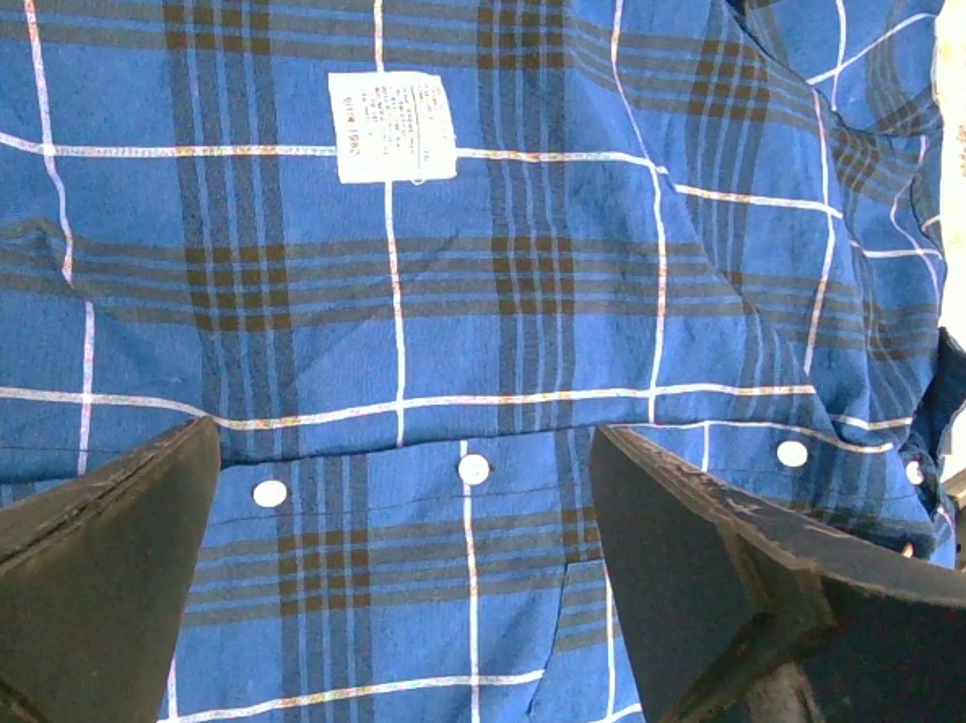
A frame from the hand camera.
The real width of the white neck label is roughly 5.0 centimetres.
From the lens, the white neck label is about 28.6 centimetres away.
